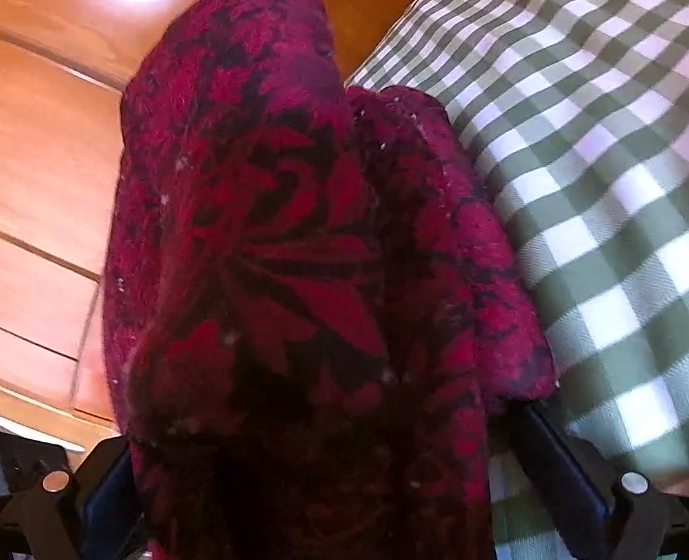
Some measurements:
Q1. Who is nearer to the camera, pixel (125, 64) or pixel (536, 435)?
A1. Pixel (536, 435), I think.

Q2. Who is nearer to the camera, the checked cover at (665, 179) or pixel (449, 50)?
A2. The checked cover at (665, 179), I think.

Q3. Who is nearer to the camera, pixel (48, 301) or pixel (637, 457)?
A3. Pixel (637, 457), I think.

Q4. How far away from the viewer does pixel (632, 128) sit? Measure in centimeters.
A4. Estimated at 11.3 centimeters.

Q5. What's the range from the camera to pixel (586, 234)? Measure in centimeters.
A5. 11.6 centimeters, roughly.

